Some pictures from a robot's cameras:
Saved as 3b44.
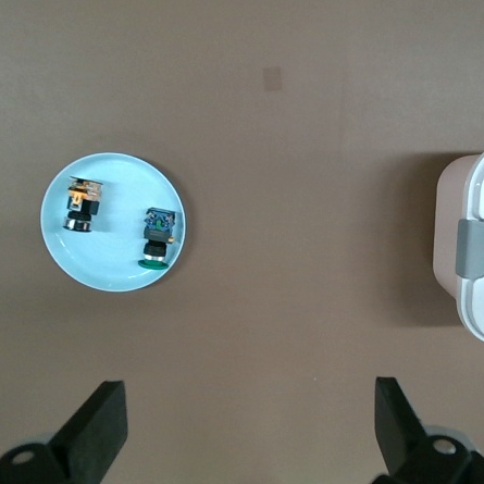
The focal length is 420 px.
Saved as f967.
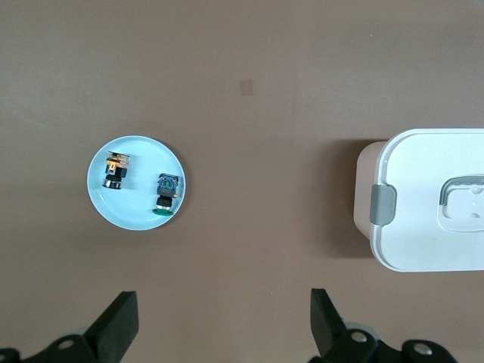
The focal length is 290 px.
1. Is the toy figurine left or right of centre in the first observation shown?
left
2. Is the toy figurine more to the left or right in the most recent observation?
left
